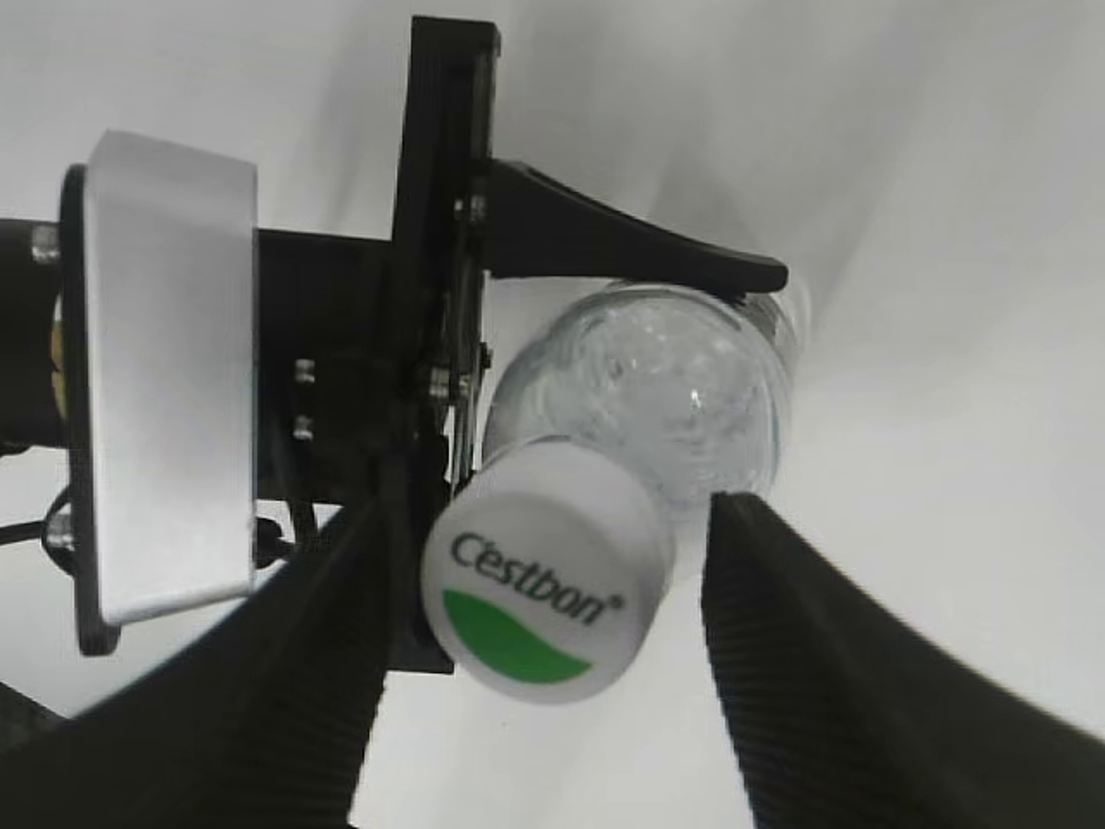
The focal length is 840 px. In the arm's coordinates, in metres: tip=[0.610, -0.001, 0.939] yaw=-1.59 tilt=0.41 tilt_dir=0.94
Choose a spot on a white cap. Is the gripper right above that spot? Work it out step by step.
White cap: at (546, 565)
Going straight down, the gripper lands at: (548, 561)
Gap right in the picture ≈ 0.002 m
Gap up in the picture ≈ 0.002 m
Picture right, in the arm's axes = (cos(yaw), sin(yaw)) = (cos(-1.59), sin(-1.59)) = (-0.019, -1.000)
Picture up, in the arm's axes = (-sin(yaw), cos(yaw)) = (1.000, -0.019)
Move = gap right · picture right + gap up · picture up = 0.002 · (-0.019, -1.000) + 0.002 · (1.000, -0.019) = (0.002, -0.002) m
New position = tip + move = (0.610, -0.001) + (0.002, -0.002) = (0.612, -0.003) m
Length of the move = √(0.002² + (-0.002)²) = 0.003 m
Lined up (within 0.02 m)? 0.003 < 0.02, so yes
